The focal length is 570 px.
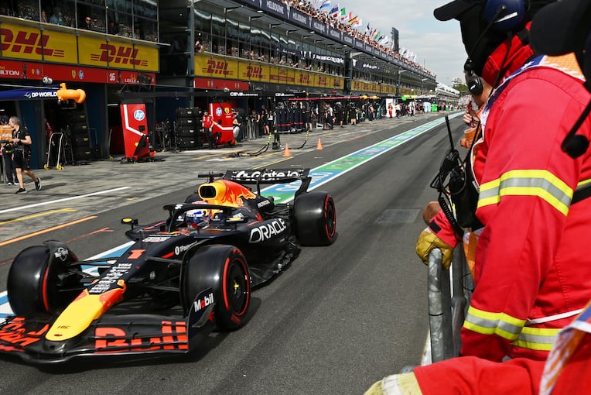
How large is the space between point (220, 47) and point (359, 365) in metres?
29.6

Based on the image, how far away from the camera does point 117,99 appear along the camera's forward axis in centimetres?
2393

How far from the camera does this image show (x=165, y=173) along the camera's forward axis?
56.1 ft

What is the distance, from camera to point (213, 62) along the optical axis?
30.1m

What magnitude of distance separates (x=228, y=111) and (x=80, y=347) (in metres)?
23.7

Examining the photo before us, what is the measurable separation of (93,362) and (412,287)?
126 inches

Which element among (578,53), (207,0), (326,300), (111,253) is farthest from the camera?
(207,0)

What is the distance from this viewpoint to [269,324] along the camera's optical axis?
16.9ft

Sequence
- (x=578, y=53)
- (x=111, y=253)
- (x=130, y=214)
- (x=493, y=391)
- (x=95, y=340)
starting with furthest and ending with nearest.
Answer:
(x=130, y=214) > (x=111, y=253) > (x=95, y=340) > (x=493, y=391) > (x=578, y=53)

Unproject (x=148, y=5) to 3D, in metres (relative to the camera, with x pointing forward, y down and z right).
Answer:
(25.67, -8.82, -6.68)

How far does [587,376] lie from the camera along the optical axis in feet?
2.23

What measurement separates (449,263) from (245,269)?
268 cm

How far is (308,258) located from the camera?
286 inches

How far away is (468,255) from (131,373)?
8.75 ft

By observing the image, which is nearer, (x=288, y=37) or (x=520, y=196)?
(x=520, y=196)

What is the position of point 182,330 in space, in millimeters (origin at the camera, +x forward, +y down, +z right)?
(4209, 931, -793)

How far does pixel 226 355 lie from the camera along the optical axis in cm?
456

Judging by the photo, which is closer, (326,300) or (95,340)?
(95,340)

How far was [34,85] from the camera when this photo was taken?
63.6 feet

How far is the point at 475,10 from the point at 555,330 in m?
1.29

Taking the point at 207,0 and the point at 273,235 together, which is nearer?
the point at 273,235

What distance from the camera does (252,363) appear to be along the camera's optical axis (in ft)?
14.4

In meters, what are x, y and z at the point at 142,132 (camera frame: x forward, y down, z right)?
(20.58, -2.37, -5.44)
